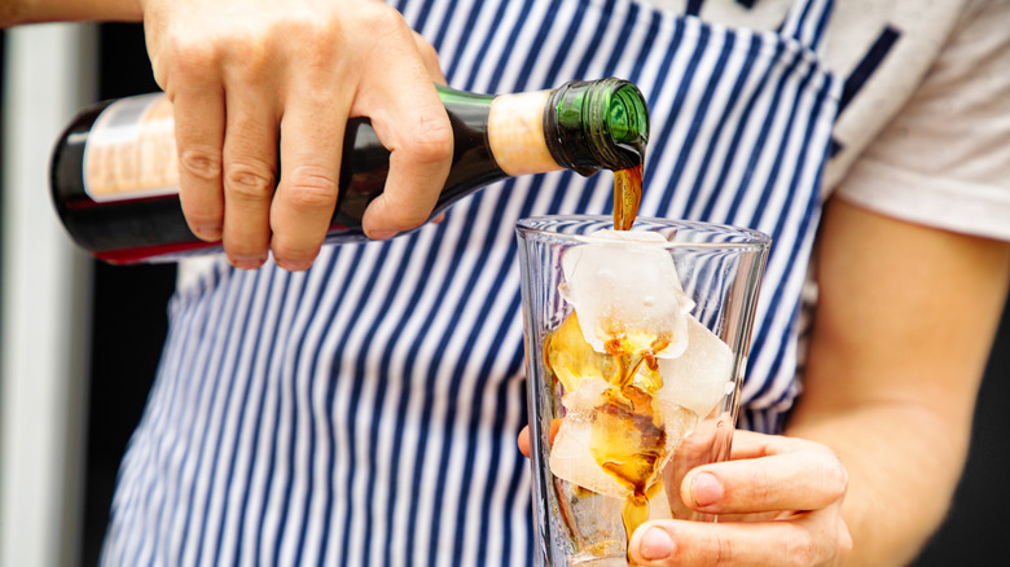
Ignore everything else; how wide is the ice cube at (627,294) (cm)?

4.2cm

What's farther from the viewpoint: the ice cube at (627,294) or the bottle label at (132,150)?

the bottle label

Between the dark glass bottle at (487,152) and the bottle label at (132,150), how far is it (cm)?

13.6cm

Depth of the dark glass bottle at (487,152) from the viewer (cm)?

43.1cm

